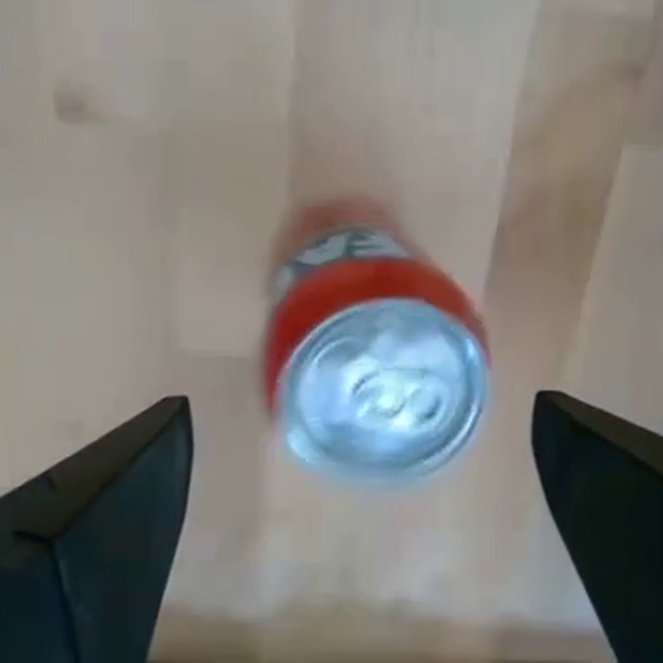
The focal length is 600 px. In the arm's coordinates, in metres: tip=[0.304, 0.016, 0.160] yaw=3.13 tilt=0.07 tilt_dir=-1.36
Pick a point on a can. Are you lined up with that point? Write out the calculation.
Can: pixel (376, 352)
Going straight down, the gripper lands at: (347, 352)
Error right in the image ≈ 0.008 m
Error up in the image ≈ 0.000 m
Image right, in the arm's axes = (cos(yaw), sin(yaw)) = (cos(3.13), sin(3.13)) = (-1.000, 0.012)
Image up, in the arm's axes = (-sin(yaw), cos(yaw)) = (-0.012, -1.000)
Move = error right × image right + error up × image up = 0.008 × (-1.000, 0.012) + 0.000 × (-0.012, -1.000) = (-0.008, 0.000) m
Target = tip + move = (0.304, 0.016) + (-0.008, 0.000) = (0.296, 0.016) m
Length of the move = √((-0.008)² + 0.000²) = 0.008 m
Lined up (within 0.02 m)? 0.008 < 0.02, so yes
